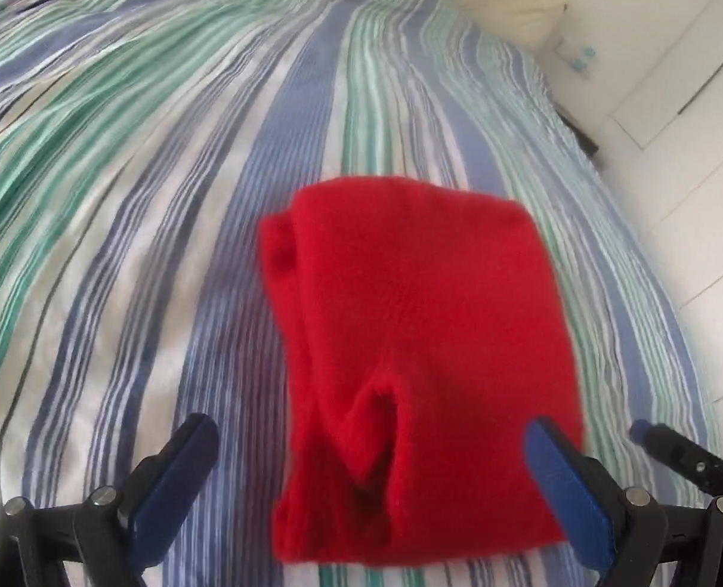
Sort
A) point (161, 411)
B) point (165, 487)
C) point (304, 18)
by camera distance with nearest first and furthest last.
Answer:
point (165, 487) < point (161, 411) < point (304, 18)

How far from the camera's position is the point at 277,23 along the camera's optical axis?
0.433 m

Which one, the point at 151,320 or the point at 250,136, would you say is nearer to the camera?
the point at 151,320

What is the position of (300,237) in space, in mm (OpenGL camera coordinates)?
(-30, 28, -179)

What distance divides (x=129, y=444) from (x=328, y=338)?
91mm

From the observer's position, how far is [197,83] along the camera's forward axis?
251mm

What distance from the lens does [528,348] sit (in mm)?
186

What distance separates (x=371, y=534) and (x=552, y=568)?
13.6 centimetres

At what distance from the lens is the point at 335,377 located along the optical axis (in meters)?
0.136

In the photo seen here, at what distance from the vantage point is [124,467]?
103mm

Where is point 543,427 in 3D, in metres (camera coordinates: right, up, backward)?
(0.052, -0.038, -0.091)

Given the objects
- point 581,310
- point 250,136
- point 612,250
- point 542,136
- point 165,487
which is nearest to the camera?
point 165,487

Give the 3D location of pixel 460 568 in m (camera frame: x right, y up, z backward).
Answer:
(0.047, -0.129, -0.132)

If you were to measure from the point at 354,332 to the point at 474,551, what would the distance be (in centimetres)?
11.0

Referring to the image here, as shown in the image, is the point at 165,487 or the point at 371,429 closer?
the point at 165,487

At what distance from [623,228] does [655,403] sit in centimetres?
39.5

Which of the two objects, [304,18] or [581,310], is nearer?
[581,310]

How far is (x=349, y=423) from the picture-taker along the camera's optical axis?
124mm

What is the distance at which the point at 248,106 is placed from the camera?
257mm

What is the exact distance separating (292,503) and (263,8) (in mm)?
691

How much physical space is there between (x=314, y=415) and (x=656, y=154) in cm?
185.9

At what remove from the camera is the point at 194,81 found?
9.90 inches

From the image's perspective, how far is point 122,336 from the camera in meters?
0.130
